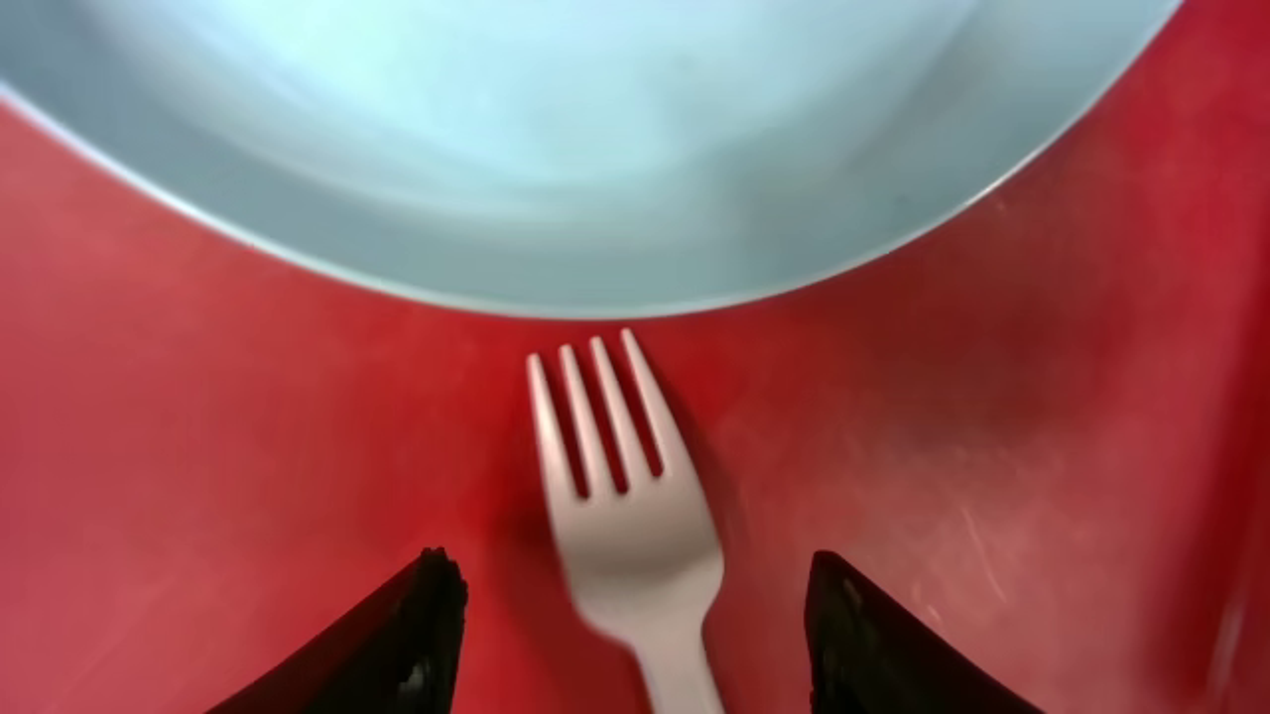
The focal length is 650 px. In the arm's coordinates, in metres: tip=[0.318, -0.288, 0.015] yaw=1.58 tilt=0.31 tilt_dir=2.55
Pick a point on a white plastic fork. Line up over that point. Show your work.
White plastic fork: at (637, 542)
Spot straight below the gripper: (615, 542)
Offset right in the image ~ 0.004 m
Offset up in the image ~ 0.000 m
Image right, in the arm's axes = (cos(yaw), sin(yaw)) = (cos(1.58), sin(1.58)) = (-0.009, 1.000)
Image up, in the arm's axes = (-sin(yaw), cos(yaw)) = (-1.000, -0.009)
Move = offset right * image right + offset up * image up = 0.004 * (-0.009, 1.000) + 0.000 * (-1.000, -0.009) = (0.000, 0.004) m
Goal = tip + move = (0.318, -0.288) + (0.000, 0.004) = (0.318, -0.284) m
Distance to move = sqrt(0.000**2 + 0.004**2) = 0.004 m
Lined up already (within 0.02 m)? 0.004 < 0.02, so yes
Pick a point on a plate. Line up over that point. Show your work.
Plate: at (487, 159)
Spot straight below the gripper: (615, 542)
Offset right in the image ~ -0.019 m
Offset up in the image ~ 0.062 m
Image right, in the arm's axes = (cos(yaw), sin(yaw)) = (cos(1.58), sin(1.58)) = (-0.009, 1.000)
Image up, in the arm's axes = (-sin(yaw), cos(yaw)) = (-1.000, -0.009)
Move = offset right * image right + offset up * image up = -0.019 * (-0.009, 1.000) + 0.062 * (-1.000, -0.009) = (-0.062, -0.020) m
Goal = tip + move = (0.318, -0.288) + (-0.062, -0.020) = (0.256, -0.308) m
Distance to move = sqrt((-0.062)**2 + (-0.020)**2) = 0.065 m
Lined up already (within 0.02 m)? 0.065 >= 0.02, so no
